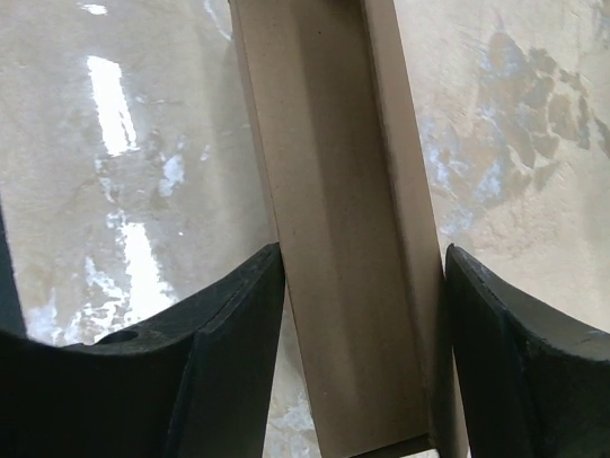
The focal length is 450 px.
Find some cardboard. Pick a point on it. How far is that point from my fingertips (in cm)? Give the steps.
Where the fingertips would meet: pixel (365, 254), depth ≈ 14.9 cm
Cardboard: pixel (354, 219), depth ≈ 13.5 cm
Ahead = object depth - fingertip depth = 13.5 - 14.9 = -1.4 cm
Right of the fingertips ≈ -0.3 cm
Down from the fingertips ≈ -1.2 cm
Straight-line distance = √(ahead² + right² + down²) = √((-1.4)² + (-0.3)² + (-1.2)²) = 1.9 cm
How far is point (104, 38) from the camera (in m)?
0.208
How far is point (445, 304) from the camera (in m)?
0.137
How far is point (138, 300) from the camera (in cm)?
20.4
